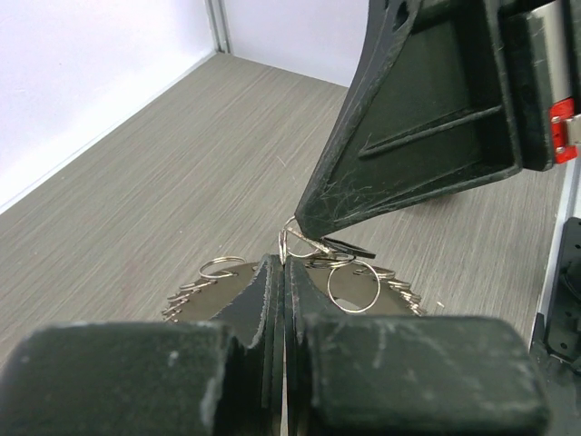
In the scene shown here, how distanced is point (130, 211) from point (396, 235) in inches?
14.83

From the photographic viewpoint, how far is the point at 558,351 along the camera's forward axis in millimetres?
361

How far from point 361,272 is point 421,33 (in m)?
0.101

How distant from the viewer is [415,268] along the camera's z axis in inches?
17.17

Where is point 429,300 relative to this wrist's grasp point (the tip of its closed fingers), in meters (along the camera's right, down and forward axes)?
(0.163, 0.075, 0.261)

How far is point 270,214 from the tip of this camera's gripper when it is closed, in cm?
35.2

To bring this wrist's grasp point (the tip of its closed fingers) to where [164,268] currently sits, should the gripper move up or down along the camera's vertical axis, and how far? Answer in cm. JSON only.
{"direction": "down", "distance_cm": 4.4}

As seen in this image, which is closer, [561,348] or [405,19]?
[405,19]

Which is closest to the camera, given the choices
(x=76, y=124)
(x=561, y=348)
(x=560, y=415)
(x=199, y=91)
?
(x=560, y=415)

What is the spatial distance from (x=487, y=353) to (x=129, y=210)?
549 mm

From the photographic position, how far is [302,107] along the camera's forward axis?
65.0 centimetres

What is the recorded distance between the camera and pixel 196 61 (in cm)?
77.8

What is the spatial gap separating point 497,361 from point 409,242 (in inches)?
17.69

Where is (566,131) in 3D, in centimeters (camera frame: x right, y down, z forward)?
(8.6, -2.8, 11.0)

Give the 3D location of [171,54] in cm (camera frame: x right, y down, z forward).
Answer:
(-24.5, -33.6, 72.2)

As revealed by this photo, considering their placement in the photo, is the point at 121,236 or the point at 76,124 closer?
the point at 121,236

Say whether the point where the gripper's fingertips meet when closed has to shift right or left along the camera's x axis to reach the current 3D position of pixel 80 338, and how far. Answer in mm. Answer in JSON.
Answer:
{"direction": "left", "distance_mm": 16}

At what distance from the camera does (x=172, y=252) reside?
1.536ft

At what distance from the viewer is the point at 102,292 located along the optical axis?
1.431 ft

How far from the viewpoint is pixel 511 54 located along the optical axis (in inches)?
4.27

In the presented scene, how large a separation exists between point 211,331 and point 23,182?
0.676 metres

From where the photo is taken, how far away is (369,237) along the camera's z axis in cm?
46.8

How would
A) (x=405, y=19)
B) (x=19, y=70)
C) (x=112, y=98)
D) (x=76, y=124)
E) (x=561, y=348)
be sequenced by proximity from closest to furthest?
(x=405, y=19), (x=561, y=348), (x=19, y=70), (x=76, y=124), (x=112, y=98)

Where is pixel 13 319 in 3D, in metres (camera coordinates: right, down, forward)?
(-0.332, 0.119, 0.421)

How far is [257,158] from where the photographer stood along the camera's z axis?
57.2cm

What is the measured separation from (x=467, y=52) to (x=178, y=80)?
0.717 meters

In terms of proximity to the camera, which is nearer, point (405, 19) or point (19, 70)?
point (405, 19)
